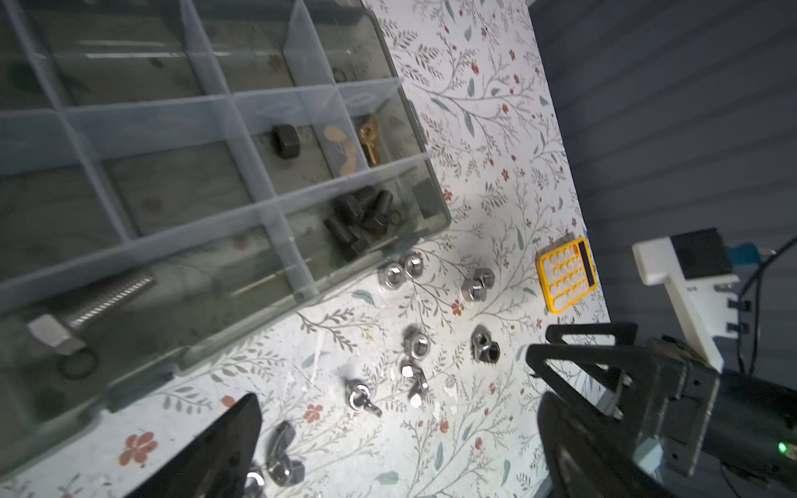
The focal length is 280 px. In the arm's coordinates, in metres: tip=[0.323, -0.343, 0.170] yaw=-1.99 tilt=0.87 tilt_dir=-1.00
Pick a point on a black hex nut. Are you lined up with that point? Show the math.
Black hex nut: pixel (284, 140)
Spot straight below the gripper: (288, 358)
Gap right in the picture ≈ -0.023 m
Gap up in the picture ≈ 0.154 m
Picture right, in the arm's axes = (cos(yaw), sin(yaw)) = (cos(-1.99), sin(-1.99)) = (-0.407, -0.913)
Picture up, in the arm's axes = (-sin(yaw), cos(yaw)) = (0.913, -0.407)
Move = gap right · picture right + gap up · picture up = -0.023 · (-0.407, -0.913) + 0.154 · (0.913, -0.407) = (0.150, -0.042) m
Goal = tip + move = (0.323, -0.343) + (0.150, -0.042) = (0.473, -0.385) m
Distance to move = √(0.150² + (-0.042)²) = 0.156 m
Lined up (within 0.02 m)? 0.156 ≥ 0.02, so no
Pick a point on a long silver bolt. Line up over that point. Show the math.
Long silver bolt: pixel (94, 302)
Spot straight below the gripper: (288, 358)
Gap right in the picture ≈ -0.109 m
Gap up in the picture ≈ 0.038 m
Picture right, in the arm's axes = (cos(yaw), sin(yaw)) = (cos(-1.99), sin(-1.99)) = (-0.407, -0.913)
Picture up, in the arm's axes = (-sin(yaw), cos(yaw)) = (0.913, -0.407)
Move = gap right · picture right + gap up · picture up = -0.109 · (-0.407, -0.913) + 0.038 · (0.913, -0.407) = (0.079, 0.084) m
Goal = tip + move = (0.323, -0.343) + (0.079, 0.084) = (0.402, -0.259) m
Distance to move = √(0.079² + 0.084²) = 0.115 m
Lined up before moving (within 0.02 m)? 0.115 ≥ 0.02, so no
